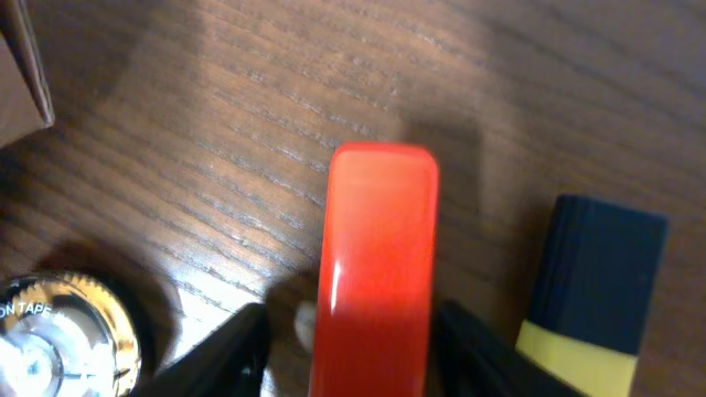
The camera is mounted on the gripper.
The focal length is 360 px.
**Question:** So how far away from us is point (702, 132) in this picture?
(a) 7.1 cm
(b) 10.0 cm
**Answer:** (b) 10.0 cm

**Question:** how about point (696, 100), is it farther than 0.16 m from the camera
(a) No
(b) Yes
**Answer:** (a) No

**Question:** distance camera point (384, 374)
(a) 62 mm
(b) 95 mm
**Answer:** (a) 62 mm

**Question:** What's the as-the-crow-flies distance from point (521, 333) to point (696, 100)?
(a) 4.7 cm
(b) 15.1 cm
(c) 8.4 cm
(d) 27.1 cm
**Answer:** (c) 8.4 cm

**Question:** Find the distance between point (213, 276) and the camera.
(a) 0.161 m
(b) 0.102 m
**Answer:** (b) 0.102 m

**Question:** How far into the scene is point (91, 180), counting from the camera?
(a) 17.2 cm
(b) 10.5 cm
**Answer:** (b) 10.5 cm

